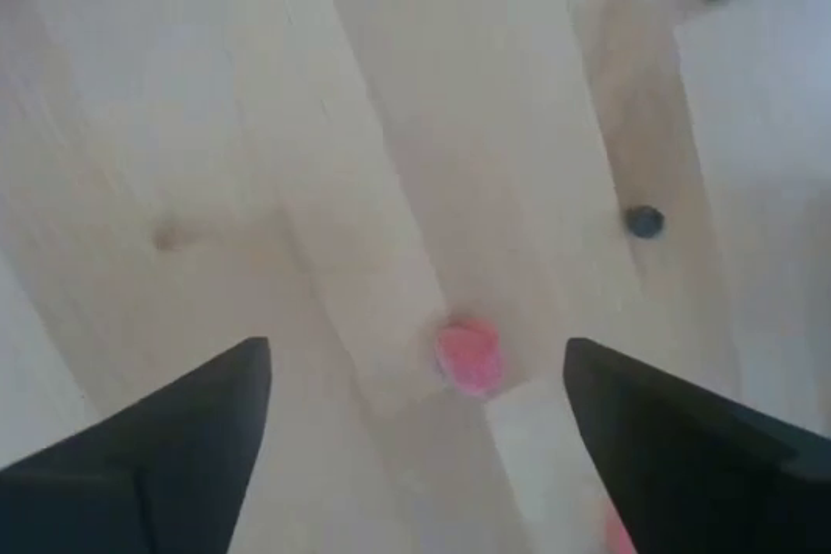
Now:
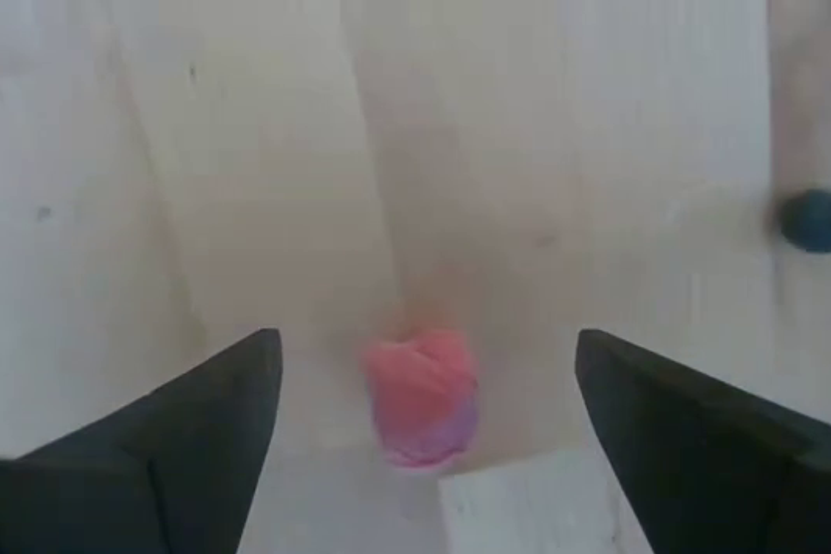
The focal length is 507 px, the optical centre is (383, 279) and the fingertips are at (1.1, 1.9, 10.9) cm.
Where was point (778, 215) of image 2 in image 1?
[625, 220]
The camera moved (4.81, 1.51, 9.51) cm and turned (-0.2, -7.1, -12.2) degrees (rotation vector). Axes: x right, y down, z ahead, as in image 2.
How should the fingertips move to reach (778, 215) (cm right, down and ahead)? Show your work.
Same point in image 1: (625, 220)
Lens distortion: small
With the camera's turn undone = (625, 220) rotated by (0.2, 7.1, 12.2) degrees = (715, 277)
Parallax in x = 715 − 778 = -63 px
Pixels from centre = 715 − 383 = 332 px
Depth = (focal length × move right − pixels from centre × move ahead) / parallax = (507 × 4.81 − 332 × 9.51) / (-63) = (2438.67 − 3157.32) / (-63) = -718.65 / (-63) = 11.4 cm
Right of the camera = (x − centre x) × depth / focal length = (778 − 383) × 11.4 / 507 = 8.9 cm
Down from the camera = (y − centre y) × depth / focal length = (215 − 279) × 11.4 / 507 = -1.4 cm
Offset = (right, down, depth) − fingertips = (8.9, -1.4, 11.4) − (1.1, 1.9, 10.9) = (7.8, -3.3, 0.5) cm
Between the fingers? no
